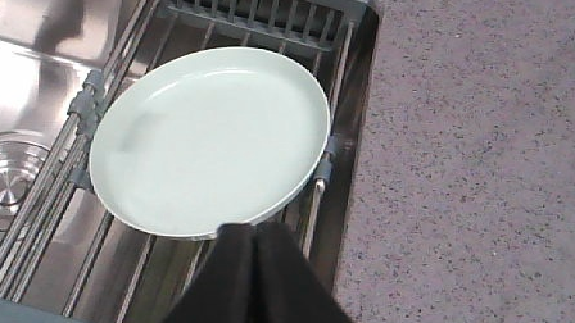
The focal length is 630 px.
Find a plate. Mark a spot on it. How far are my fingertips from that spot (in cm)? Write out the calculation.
Where the fingertips would meet: at (257, 268), depth ≈ 12.0 cm
Plate: at (213, 140), depth ≈ 48.6 cm
Forward = object depth − fingertip depth = 48.6 − 12.0 = 36.6 cm
Right of the fingertips ≈ -3.4 cm
Down from the fingertips ≈ -0.7 cm
Total distance = √(forward² + right² + down²) = √(36.6² + (-3.4)² + (-0.7)²) = 36.8 cm
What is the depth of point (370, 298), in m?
0.381
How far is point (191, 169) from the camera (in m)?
0.471
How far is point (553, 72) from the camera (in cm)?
51.3
